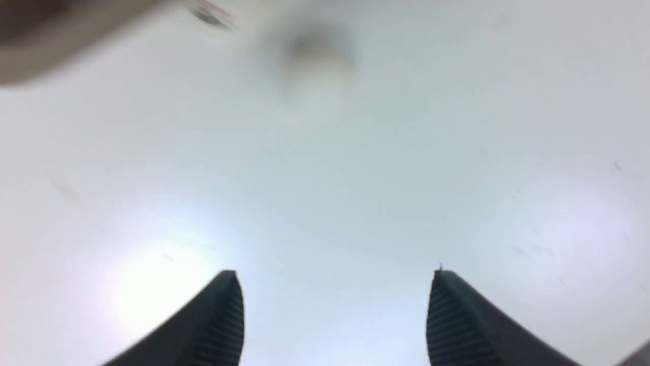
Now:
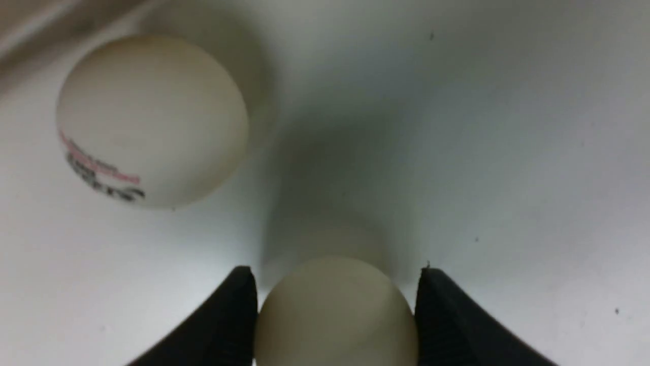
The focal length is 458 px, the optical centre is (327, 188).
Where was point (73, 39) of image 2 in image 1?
out of view
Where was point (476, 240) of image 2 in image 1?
[355, 46]
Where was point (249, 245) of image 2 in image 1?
[241, 60]
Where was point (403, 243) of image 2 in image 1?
[320, 51]
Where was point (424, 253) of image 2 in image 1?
[331, 56]
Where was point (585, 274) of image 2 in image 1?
[407, 60]
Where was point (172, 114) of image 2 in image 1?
out of view
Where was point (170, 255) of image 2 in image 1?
[200, 69]
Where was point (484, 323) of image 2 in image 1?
on the gripper
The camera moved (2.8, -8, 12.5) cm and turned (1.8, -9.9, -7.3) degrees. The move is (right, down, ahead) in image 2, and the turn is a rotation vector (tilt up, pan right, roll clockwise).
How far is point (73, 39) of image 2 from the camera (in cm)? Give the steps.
Same point in image 1: out of view, so can't triangulate
Depth by eye ≈ 11.8 cm
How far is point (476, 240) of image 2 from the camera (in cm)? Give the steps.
Same point in image 1: (355, 46)
Lens distortion: small
With the camera's turn undone = (355, 46) rotated by (-1.8, 9.9, 7.3) degrees = (453, 68)
Shift in y = 68 - 240 = -172 px
Pixels from centre = 68 - 188 = -120 px
Depth = (focal length * move down - pixels from centre * move ahead) / shift = (458 * (-8) - (-120) * 12.5) / (-172) = (-3664 - (-1500)) / (-172) = -2164 / (-172) = 12.6 cm
